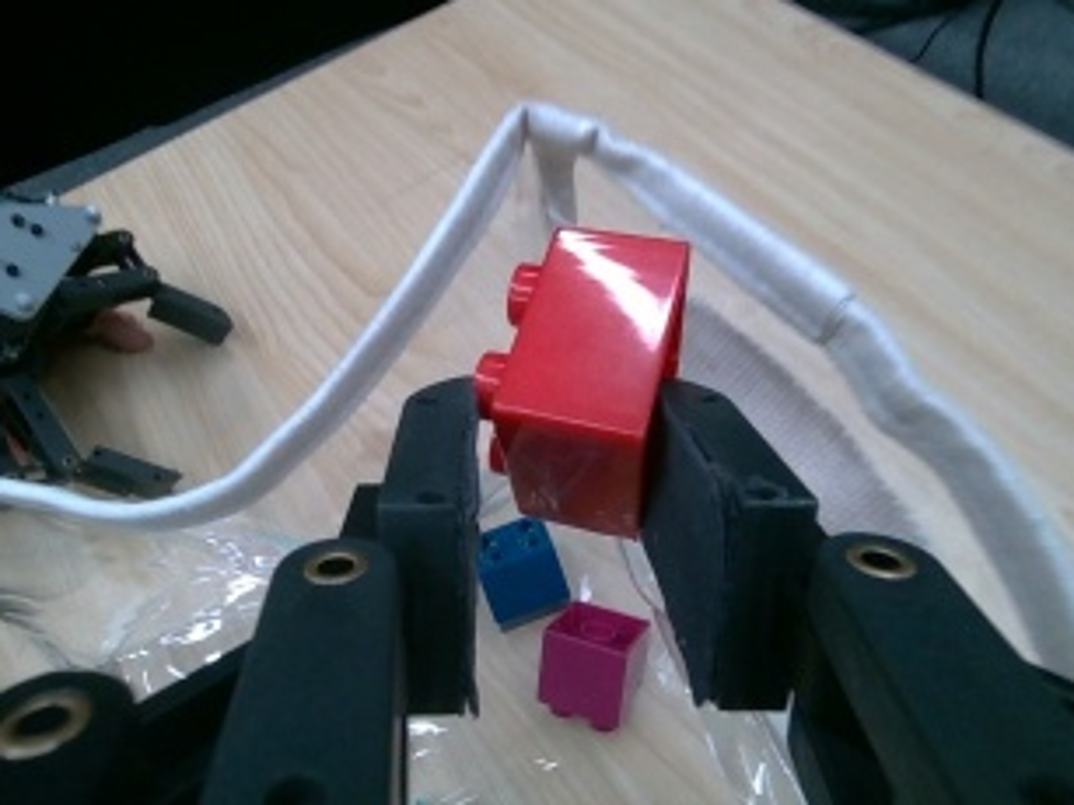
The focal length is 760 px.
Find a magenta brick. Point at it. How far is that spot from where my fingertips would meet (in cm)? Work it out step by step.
Where the fingertips would meet: pixel (555, 429), depth ≈ 11.2 cm
Magenta brick: pixel (592, 670), depth ≈ 26.6 cm
Ahead = object depth - fingertip depth = 26.6 - 11.2 = 15.4 cm
Right of the fingertips ≈ 2.5 cm
Down from the fingertips ≈ 9.3 cm
Distance = √(ahead² + right² + down²) = √(15.4² + 2.5² + 9.3²) = 18.2 cm
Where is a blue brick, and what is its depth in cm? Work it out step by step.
Location: (526, 586)
Opposite edges: (505, 527), (535, 617)
Size in the image = √((535 - 505)² + (617 - 527)²) = 95 px
True size ≈ 3.8 cm
Depth = focal length × true size / size in the image = 760 × 3.8 / 95 = 30.4 cm
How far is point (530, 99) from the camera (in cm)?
48.8
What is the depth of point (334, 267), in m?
0.430
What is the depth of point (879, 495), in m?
0.160
